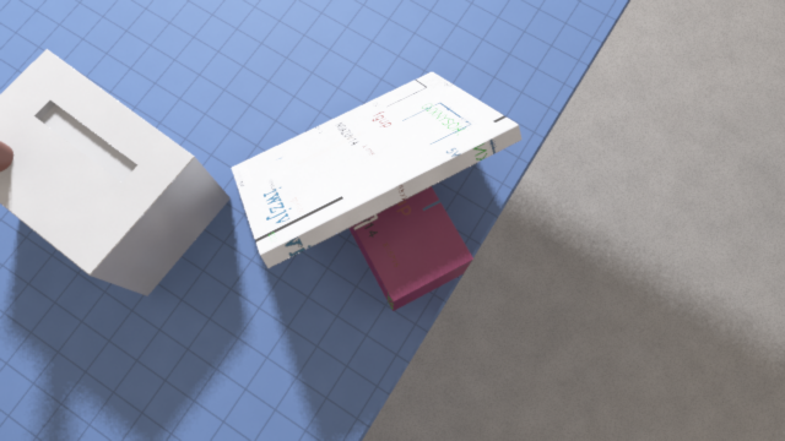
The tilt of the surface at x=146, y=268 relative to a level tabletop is 90 degrees.
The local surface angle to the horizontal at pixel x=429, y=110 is 41 degrees.
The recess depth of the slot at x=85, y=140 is 0.2 in.
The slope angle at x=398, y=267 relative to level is 0 degrees.
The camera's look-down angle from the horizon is 74 degrees.
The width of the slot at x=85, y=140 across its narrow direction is 0.5 in.
